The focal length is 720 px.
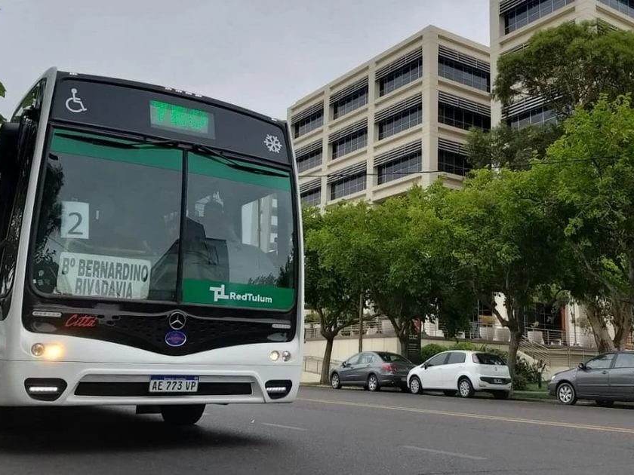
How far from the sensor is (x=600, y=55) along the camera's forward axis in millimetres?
29081

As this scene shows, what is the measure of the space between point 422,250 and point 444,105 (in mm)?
30853

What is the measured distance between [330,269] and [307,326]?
23397mm

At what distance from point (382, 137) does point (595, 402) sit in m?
39.6

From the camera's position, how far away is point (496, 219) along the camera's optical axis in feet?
72.2

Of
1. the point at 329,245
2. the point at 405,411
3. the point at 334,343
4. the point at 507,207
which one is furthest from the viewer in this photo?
the point at 334,343

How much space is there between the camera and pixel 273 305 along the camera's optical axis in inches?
298

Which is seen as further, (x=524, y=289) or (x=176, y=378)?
(x=524, y=289)

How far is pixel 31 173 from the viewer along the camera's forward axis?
6768mm

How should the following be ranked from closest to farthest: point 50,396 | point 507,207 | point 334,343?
point 50,396 < point 507,207 < point 334,343

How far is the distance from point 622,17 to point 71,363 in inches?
1774

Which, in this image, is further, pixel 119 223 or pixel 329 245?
pixel 329 245

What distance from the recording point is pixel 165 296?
6.89 m

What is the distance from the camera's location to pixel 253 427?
10235mm

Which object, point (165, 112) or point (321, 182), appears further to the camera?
point (321, 182)

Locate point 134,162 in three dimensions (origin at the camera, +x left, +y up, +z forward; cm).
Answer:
(179, 74, 716)

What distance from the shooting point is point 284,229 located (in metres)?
7.82

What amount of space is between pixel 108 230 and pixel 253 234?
1479 millimetres

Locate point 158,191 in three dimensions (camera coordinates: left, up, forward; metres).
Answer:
(1.56, 0.45, 7.17)

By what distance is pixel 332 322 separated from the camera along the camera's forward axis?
33.8 m

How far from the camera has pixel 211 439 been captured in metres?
8.36

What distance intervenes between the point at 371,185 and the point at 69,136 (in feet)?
166

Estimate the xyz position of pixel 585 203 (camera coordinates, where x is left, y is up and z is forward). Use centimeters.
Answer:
(-712, 89, 1880)
